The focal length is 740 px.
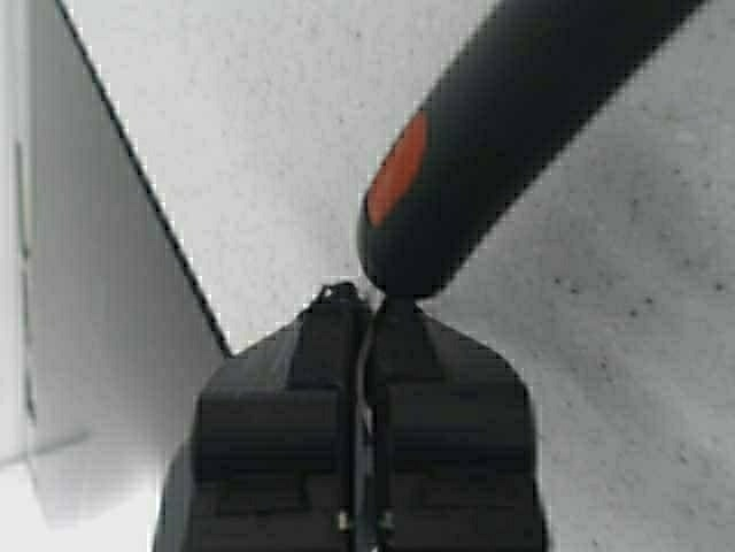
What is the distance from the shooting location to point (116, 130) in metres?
0.207

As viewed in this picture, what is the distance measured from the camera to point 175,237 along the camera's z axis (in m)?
0.194

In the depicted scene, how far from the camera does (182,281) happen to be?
0.640 feet

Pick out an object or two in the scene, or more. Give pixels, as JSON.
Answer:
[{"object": "thick handle", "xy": [517, 138]}]

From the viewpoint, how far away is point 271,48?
13.9cm

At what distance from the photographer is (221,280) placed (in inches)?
7.66

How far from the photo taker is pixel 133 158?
20.4 cm
